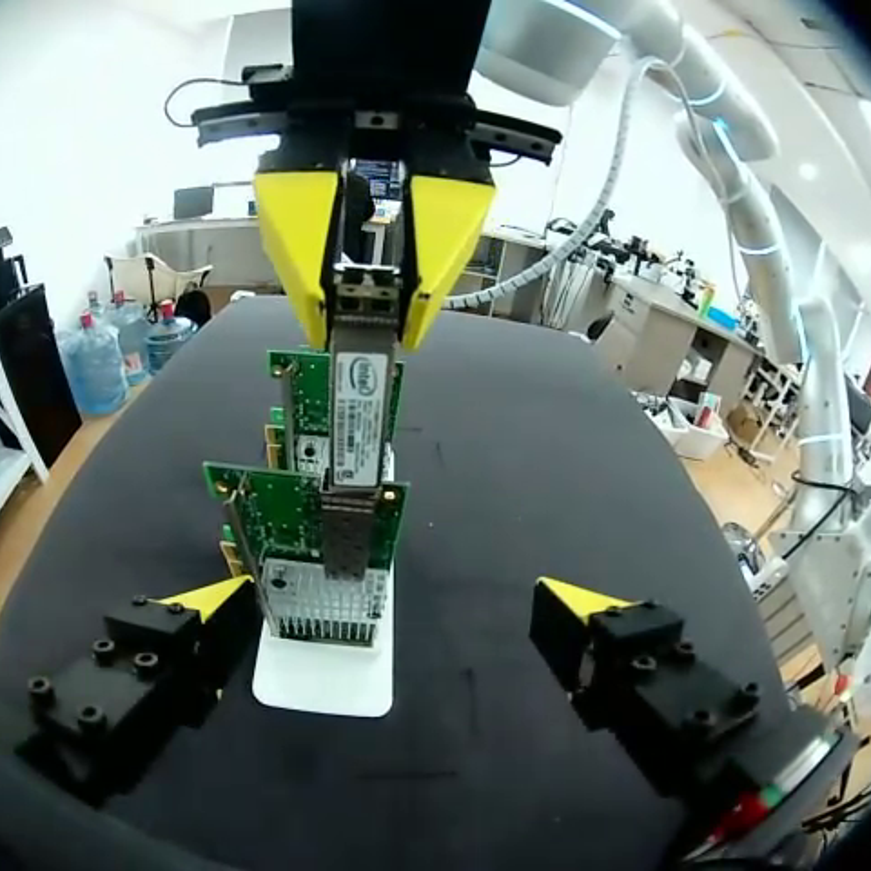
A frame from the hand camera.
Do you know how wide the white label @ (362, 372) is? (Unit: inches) Width-wise, the white label @ (362, 372) comes in at 0.5 in.
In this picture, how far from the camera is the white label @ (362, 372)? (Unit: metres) The white label @ (362, 372) sits 0.082 m from the camera.
